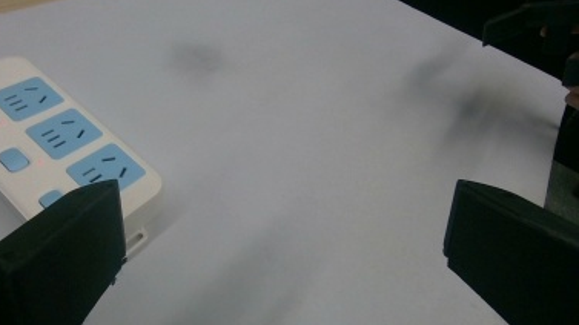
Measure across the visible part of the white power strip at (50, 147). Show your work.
Physical size ≈ 7.6 cm
Opposite edges: (6, 198), (84, 109)
Size in the image = √((84 − 6)² + (198 − 109)²) = 118 px
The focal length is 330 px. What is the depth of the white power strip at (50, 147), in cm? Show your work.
Depth = focal length × physical size ÷ size in the image = 330 × 7.6 ÷ 118 = 21.3 cm
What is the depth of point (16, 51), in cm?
29.1
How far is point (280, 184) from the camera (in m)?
0.260
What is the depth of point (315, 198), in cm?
25.9
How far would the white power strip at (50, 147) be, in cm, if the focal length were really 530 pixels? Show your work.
Depth = focal length × physical size ÷ size in the image = 530 × 7.6 ÷ 118 = 34.1 cm
